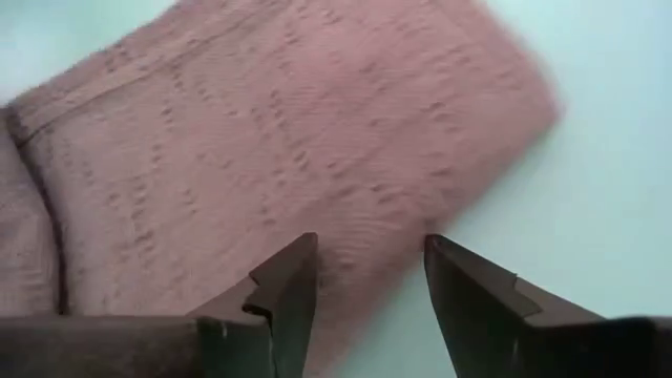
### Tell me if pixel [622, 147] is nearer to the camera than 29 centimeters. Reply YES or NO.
YES

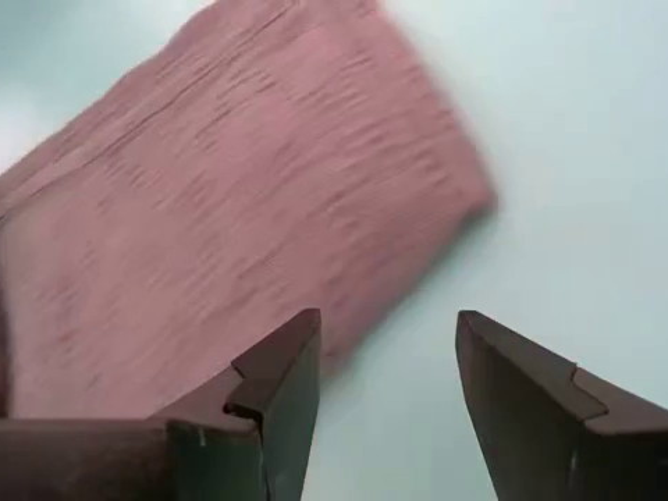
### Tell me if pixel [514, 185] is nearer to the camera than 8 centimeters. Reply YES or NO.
NO

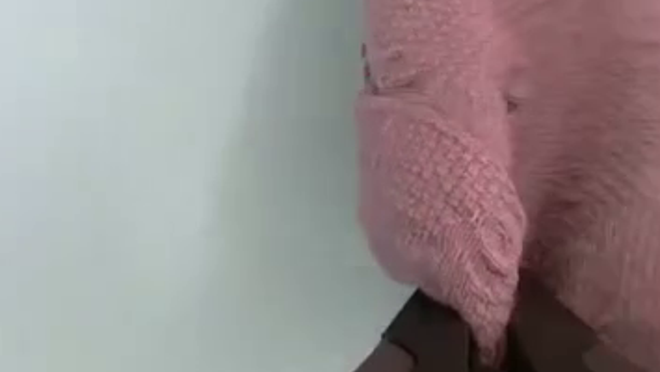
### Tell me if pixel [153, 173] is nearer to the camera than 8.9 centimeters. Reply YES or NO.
NO

